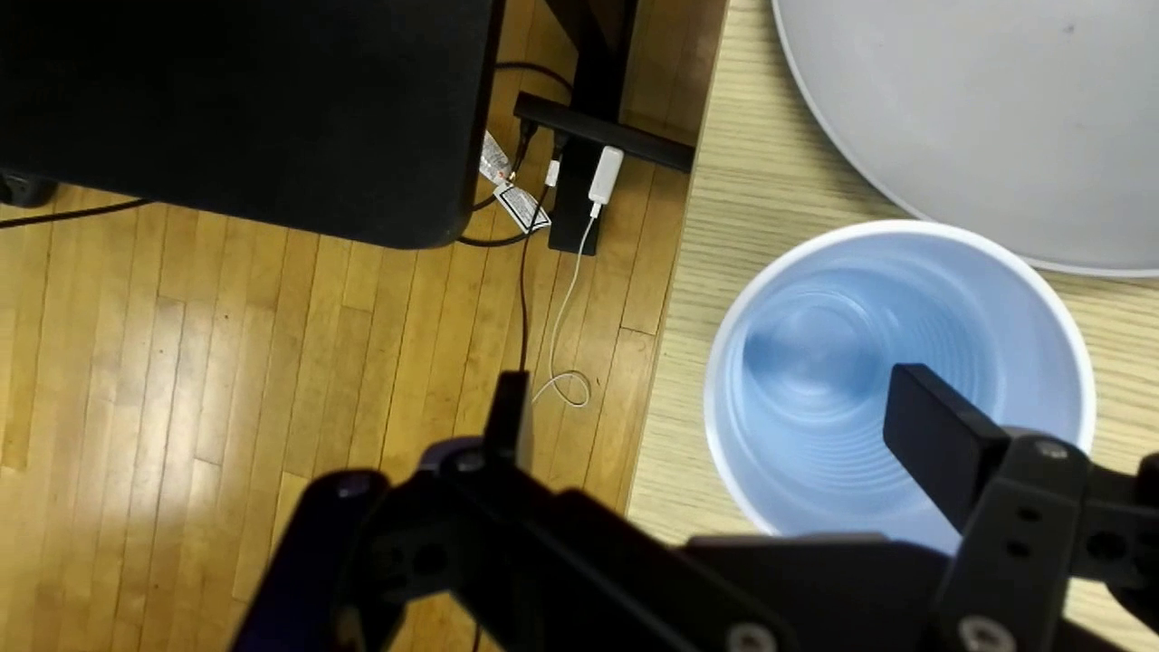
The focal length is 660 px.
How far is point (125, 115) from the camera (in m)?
0.269
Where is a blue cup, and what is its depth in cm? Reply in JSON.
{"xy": [899, 291], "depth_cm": 22.1}
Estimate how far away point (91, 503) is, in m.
1.231
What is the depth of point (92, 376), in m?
1.204
